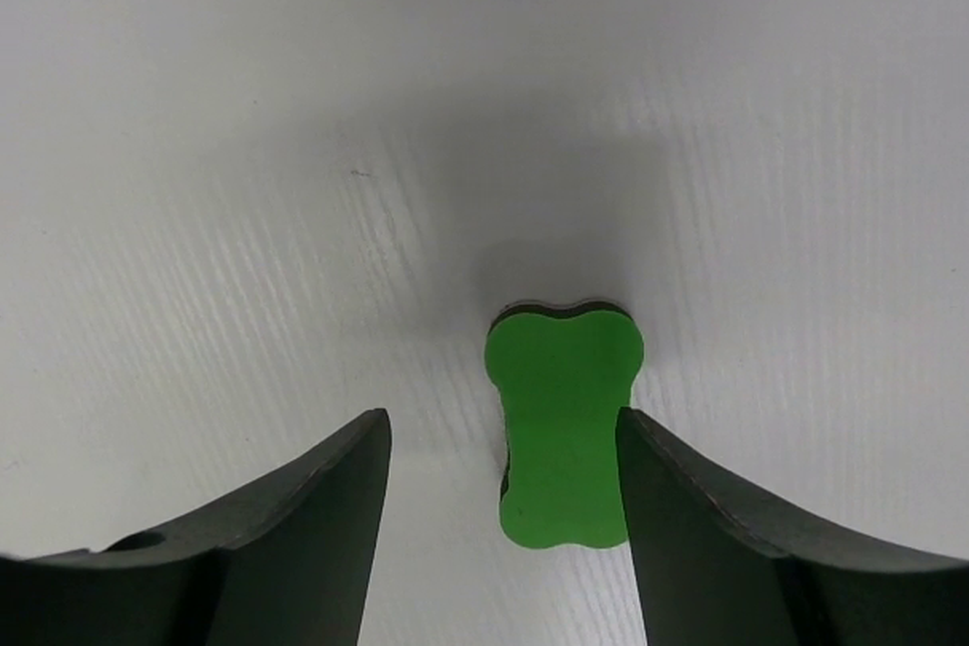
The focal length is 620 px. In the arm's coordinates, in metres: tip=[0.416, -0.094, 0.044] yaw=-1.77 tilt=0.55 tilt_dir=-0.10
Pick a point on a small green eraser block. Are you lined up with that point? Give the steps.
Small green eraser block: at (561, 366)
Going straight down, the gripper lands at: (505, 389)
Error right in the image ≈ 0.015 m
Error up in the image ≈ 0.007 m
Image right, in the arm's axes = (cos(yaw), sin(yaw)) = (cos(-1.77), sin(-1.77)) = (-0.198, -0.980)
Image up, in the arm's axes = (-sin(yaw), cos(yaw)) = (0.980, -0.198)
Move = error right · image right + error up · image up = 0.015 · (-0.198, -0.980) + 0.007 · (0.980, -0.198) = (0.004, -0.016) m
Target = tip + move = (0.416, -0.094) + (0.004, -0.016) = (0.420, -0.110) m
Distance to move = √(0.004² + (-0.016)²) = 0.016 m
Lined up (within 0.02 m)? 0.016 < 0.02, so yes
